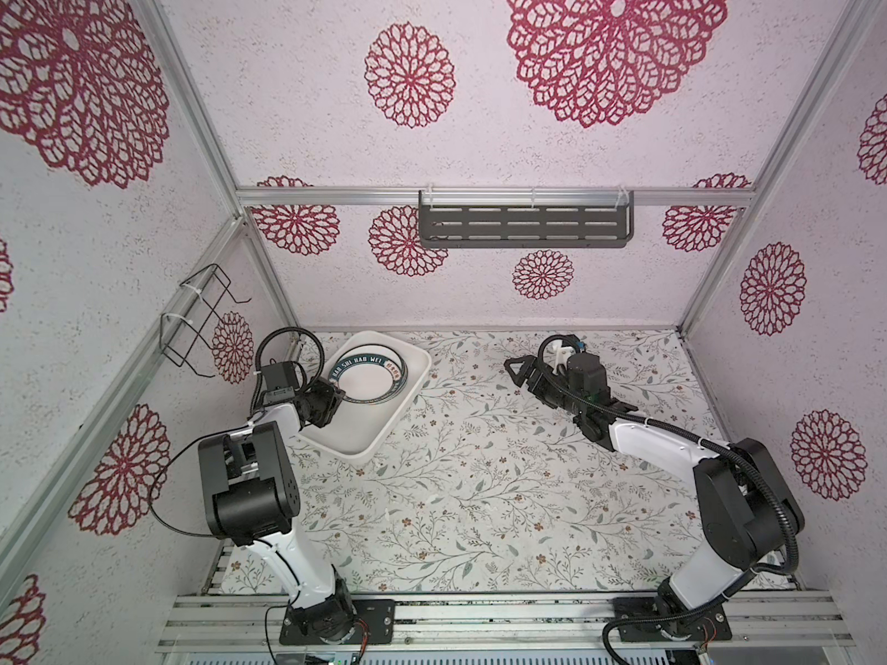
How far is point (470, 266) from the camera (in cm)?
113.1
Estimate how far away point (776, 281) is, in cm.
93.0
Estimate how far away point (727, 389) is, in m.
1.110
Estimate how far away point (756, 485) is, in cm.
51.7
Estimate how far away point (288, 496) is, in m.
0.504
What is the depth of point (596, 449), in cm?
99.0
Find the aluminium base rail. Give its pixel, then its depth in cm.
(766, 622), 77.1 cm
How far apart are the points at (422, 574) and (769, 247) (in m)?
1.049
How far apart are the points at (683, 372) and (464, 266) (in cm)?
67.1
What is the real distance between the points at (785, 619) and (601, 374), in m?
0.593
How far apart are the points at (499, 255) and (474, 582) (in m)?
0.785
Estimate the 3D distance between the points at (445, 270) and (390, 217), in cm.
20.4
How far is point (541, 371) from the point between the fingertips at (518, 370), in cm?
11.1
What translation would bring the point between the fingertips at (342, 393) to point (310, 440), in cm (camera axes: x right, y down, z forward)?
-4.7, 10.1, -7.5
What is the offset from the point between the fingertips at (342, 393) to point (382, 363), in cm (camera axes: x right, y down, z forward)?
7.7, -7.3, 9.2
